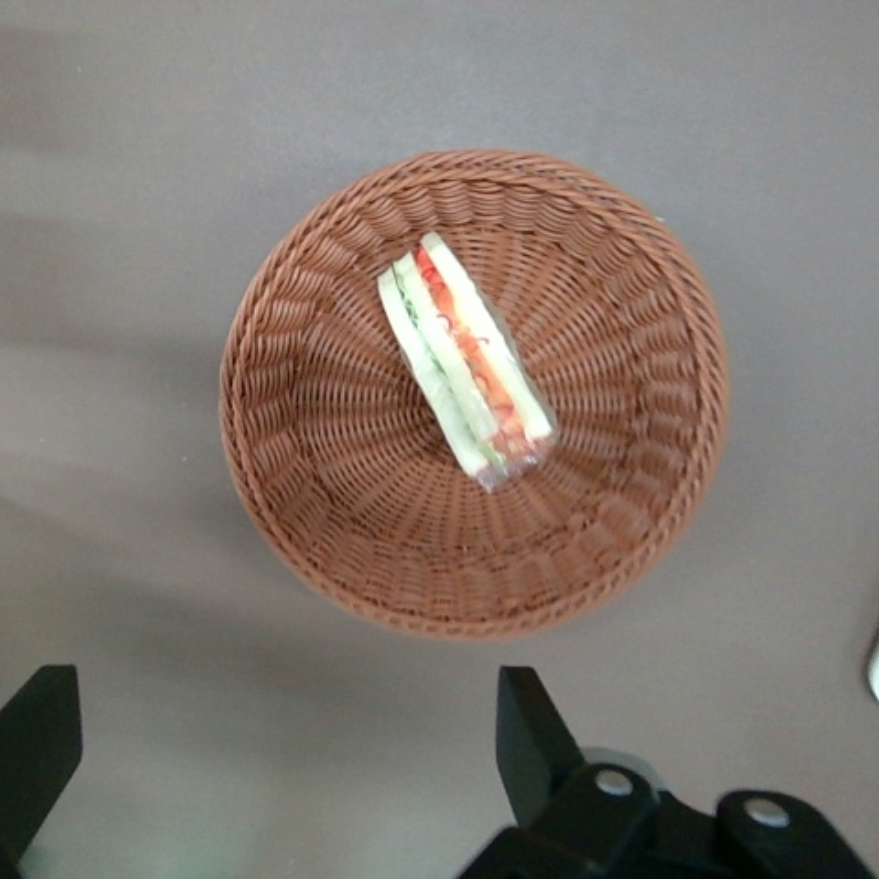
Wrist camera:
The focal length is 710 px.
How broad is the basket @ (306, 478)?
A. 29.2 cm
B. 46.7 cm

A

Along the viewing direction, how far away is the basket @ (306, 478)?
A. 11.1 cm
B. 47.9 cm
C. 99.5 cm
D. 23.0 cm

B

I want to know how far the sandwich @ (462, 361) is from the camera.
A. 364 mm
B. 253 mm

A

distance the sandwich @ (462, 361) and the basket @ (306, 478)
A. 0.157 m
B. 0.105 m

A

